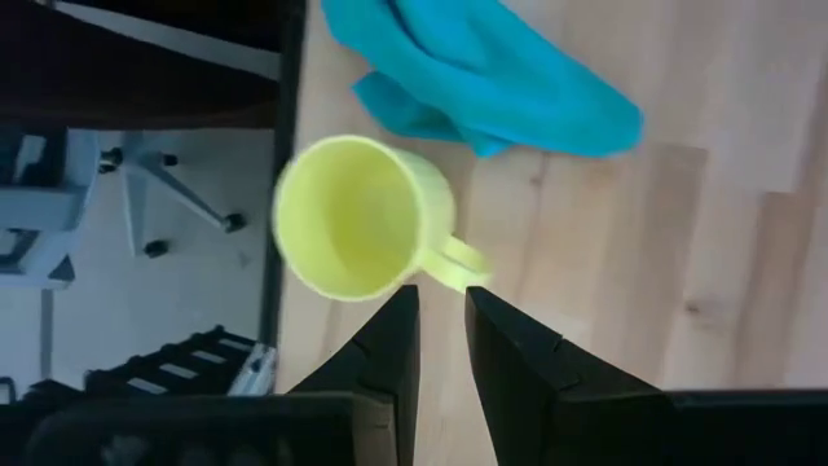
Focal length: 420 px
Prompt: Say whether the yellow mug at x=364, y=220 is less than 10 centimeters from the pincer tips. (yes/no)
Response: No

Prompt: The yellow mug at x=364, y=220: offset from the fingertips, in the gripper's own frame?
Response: Left by 4.4 centimeters, down by 3.9 centimeters, forward by 18.2 centimeters

